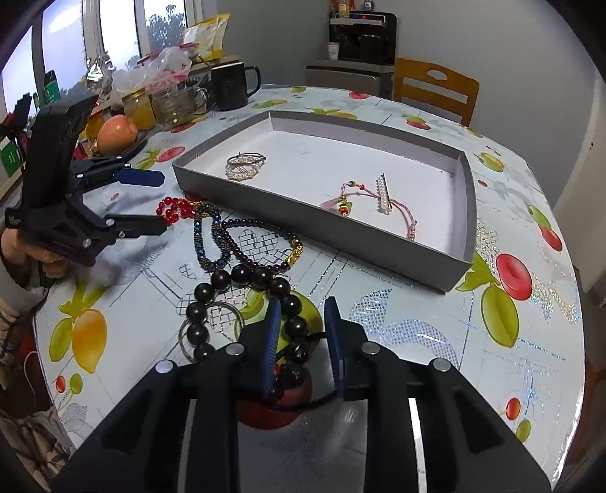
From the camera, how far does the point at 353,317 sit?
14.0 cm

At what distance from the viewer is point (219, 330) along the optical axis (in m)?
0.137

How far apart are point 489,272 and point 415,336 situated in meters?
0.100

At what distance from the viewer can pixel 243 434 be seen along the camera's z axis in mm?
94

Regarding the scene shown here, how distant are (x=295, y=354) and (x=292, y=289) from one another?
1.88 inches

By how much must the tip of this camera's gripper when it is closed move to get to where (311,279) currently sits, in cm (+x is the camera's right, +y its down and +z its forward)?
(0.7, -1.6, 3.1)

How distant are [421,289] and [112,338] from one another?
0.235 metres

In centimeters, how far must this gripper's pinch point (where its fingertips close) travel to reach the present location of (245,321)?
3.8

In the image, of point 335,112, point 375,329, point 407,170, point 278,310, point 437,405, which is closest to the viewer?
point 437,405

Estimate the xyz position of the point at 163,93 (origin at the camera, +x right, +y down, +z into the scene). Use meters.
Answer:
(-0.370, -0.423, 0.447)

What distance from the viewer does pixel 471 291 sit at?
143mm

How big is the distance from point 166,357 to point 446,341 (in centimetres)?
18.3

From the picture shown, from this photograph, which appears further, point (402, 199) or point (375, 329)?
point (402, 199)

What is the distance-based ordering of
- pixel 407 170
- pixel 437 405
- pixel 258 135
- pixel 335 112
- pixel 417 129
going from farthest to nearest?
pixel 335 112
pixel 417 129
pixel 258 135
pixel 407 170
pixel 437 405

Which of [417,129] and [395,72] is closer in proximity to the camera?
[417,129]

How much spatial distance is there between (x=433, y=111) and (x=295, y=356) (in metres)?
1.192

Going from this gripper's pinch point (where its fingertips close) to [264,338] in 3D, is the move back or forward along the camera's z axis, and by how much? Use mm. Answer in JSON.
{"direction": "back", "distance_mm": 40}

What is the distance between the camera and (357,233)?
0.149m

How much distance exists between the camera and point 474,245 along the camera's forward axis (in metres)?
0.122

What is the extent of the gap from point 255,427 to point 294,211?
142 mm

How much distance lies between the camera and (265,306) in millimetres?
147

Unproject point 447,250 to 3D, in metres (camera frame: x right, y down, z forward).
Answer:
(0.122, 0.001, 0.166)

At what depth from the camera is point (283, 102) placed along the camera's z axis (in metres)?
0.467

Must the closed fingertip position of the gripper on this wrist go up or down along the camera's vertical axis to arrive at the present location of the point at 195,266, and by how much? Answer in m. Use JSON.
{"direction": "up", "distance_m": 0.023}

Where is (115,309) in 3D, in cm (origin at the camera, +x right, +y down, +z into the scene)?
(-15.2, 5.0, 14.3)

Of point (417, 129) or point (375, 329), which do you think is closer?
point (375, 329)

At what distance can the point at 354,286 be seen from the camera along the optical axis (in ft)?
0.507
